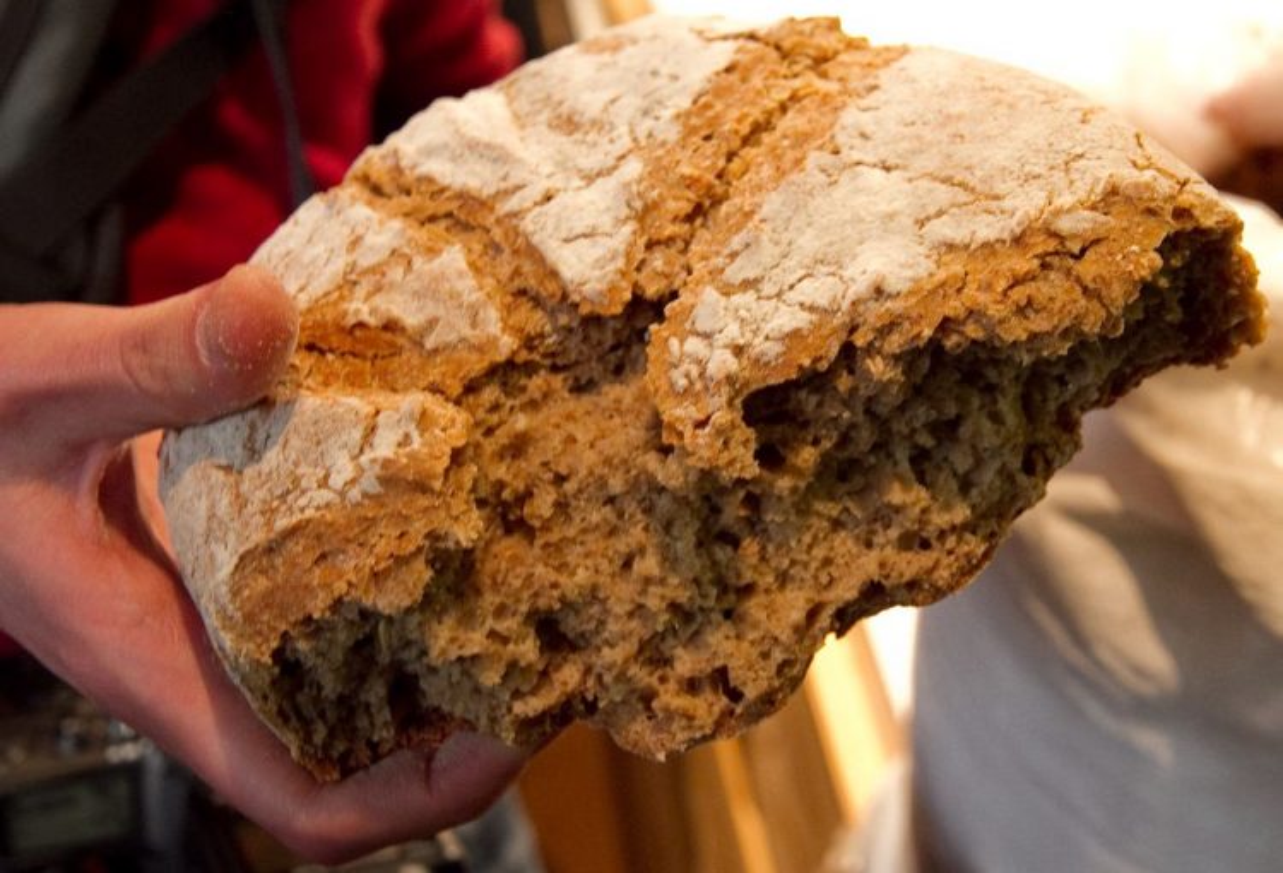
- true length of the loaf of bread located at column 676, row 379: 210 millimeters
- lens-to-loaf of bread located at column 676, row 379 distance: 313 millimeters
